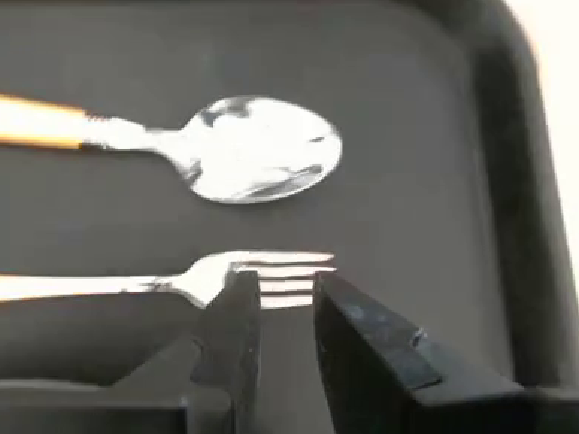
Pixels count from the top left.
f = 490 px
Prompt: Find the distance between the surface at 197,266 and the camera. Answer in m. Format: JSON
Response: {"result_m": 0.186}

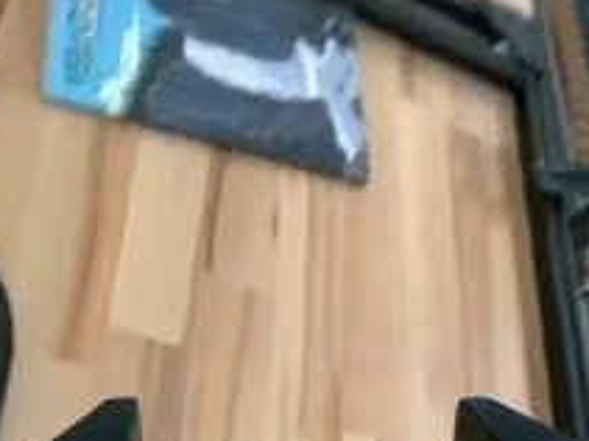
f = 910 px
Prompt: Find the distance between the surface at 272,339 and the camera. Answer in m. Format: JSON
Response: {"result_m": 0.493}

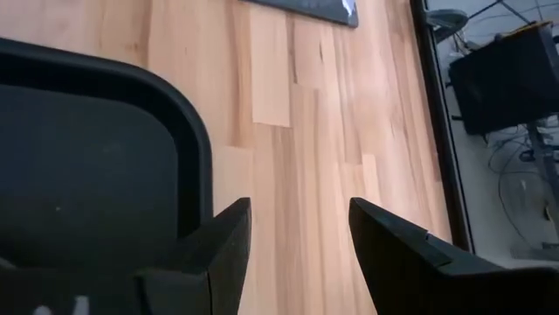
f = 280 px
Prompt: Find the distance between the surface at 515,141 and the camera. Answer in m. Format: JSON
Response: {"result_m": 2.556}

